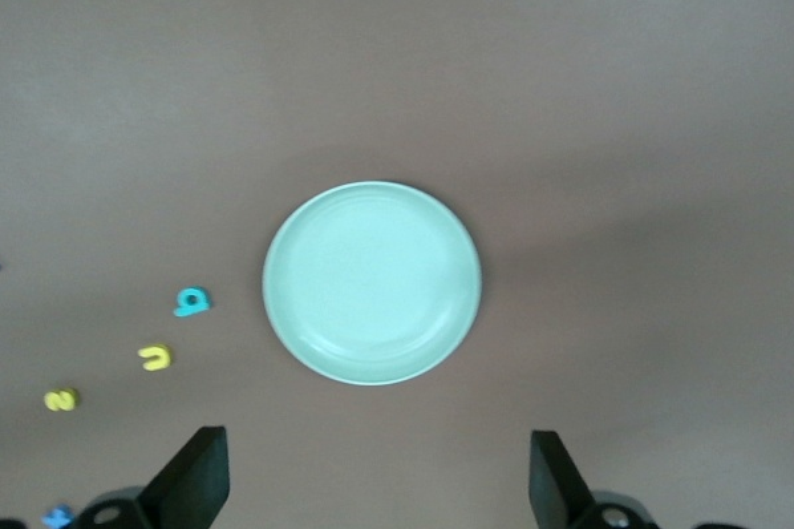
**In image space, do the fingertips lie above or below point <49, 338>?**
below

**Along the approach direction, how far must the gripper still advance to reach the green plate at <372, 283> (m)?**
0.336

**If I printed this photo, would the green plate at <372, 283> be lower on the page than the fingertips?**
no

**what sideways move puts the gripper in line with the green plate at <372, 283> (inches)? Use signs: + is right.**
-1.2

